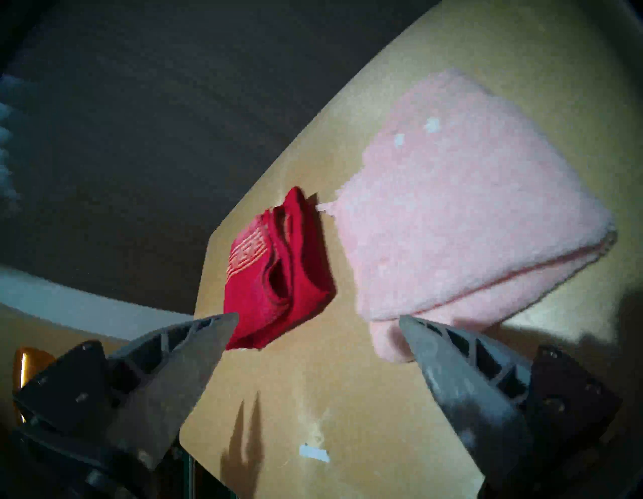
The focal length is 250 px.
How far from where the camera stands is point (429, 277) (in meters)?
0.159

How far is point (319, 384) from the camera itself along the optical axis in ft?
0.788

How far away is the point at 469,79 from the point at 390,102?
0.111 meters

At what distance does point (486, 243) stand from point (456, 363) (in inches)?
3.66

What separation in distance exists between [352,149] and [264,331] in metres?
0.264

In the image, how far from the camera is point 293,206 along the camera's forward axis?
0.326m

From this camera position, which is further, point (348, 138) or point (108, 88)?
point (108, 88)

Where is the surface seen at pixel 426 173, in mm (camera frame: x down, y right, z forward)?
(-58, 85, 185)

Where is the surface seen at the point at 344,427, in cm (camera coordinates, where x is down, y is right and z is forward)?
(16.0, 2.4, 20.0)

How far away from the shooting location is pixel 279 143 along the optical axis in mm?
517

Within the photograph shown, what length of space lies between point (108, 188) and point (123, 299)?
0.905m

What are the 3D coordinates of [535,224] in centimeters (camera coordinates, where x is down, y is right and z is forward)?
(-1.2, 11.6, 11.4)

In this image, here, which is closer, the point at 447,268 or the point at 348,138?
the point at 447,268

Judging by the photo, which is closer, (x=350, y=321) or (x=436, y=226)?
(x=436, y=226)

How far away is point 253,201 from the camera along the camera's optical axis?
1.837 ft

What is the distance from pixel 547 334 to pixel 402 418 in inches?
4.56

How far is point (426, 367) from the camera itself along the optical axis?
0.284 feet

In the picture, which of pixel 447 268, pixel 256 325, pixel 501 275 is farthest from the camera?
pixel 256 325

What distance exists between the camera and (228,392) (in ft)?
1.262

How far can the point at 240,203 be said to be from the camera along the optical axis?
24.99 inches

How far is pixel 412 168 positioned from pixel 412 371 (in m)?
0.160

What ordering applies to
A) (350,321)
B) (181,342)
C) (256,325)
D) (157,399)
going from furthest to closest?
(256,325) > (350,321) > (181,342) > (157,399)

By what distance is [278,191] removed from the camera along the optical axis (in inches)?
18.40
